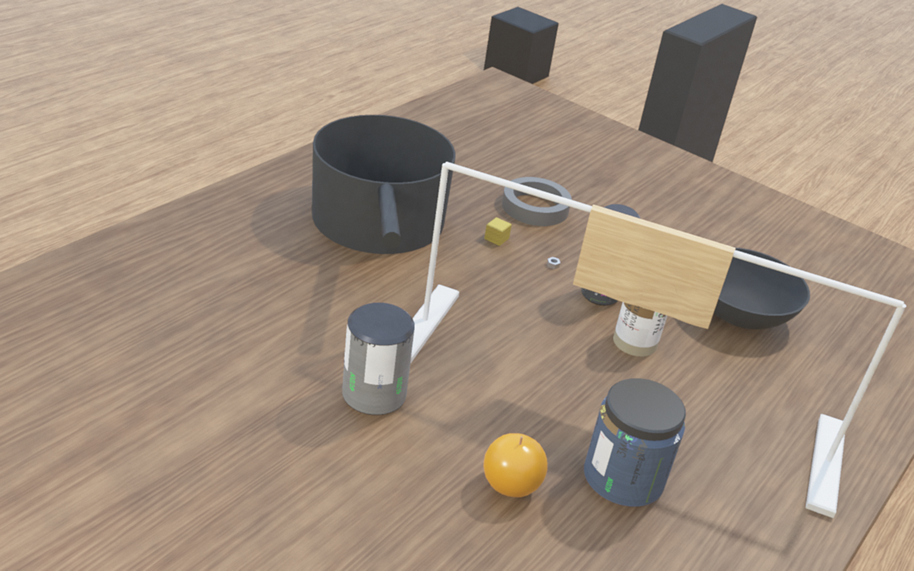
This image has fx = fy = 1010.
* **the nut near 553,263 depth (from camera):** 1.42 metres
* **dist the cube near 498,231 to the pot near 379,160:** 0.23 metres
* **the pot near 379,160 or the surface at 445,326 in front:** the surface at 445,326
